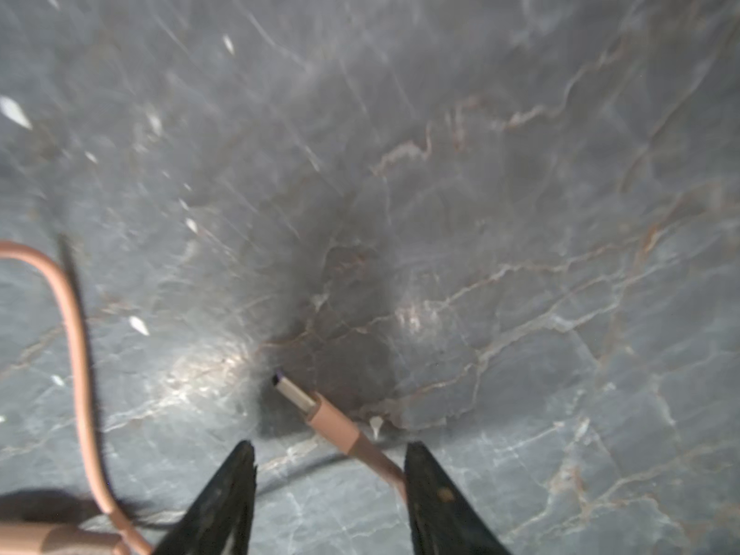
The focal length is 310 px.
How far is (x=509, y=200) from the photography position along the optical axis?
0.295 feet

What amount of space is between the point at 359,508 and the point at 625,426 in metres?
0.10

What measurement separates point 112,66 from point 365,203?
0.220 ft

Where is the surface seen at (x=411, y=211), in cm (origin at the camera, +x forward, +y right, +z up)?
(8.7, 1.1, 1.7)

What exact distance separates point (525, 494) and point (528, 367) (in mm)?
52

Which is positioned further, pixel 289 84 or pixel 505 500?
pixel 505 500

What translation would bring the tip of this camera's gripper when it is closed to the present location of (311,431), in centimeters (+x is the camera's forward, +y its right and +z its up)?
(0.8, -0.9, 0.3)

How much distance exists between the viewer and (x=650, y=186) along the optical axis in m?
0.10

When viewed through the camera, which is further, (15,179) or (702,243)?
(702,243)

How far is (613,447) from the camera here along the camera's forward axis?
122 millimetres

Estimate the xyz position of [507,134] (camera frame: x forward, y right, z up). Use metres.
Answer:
(0.085, 0.035, 0.034)

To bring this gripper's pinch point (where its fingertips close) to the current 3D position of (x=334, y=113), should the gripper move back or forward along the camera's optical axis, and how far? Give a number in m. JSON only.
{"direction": "back", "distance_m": 0.018}

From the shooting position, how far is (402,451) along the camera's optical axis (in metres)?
0.11

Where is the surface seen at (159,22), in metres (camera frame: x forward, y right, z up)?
(0.065, -0.048, 0.054)

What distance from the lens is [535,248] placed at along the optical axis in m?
0.10

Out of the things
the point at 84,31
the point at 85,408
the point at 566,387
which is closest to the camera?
the point at 84,31

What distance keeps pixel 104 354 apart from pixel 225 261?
0.154ft

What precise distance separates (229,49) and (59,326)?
8.6 cm

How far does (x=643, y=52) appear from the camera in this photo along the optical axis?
0.276ft

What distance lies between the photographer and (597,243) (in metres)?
0.10

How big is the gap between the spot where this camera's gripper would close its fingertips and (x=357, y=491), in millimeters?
29

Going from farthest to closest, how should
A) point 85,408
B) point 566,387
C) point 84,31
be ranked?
point 566,387 → point 85,408 → point 84,31

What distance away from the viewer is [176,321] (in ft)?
0.28

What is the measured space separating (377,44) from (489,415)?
108mm

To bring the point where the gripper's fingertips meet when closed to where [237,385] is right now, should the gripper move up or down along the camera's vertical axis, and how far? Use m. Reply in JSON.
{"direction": "up", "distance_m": 0.019}

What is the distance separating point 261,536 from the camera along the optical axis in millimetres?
77
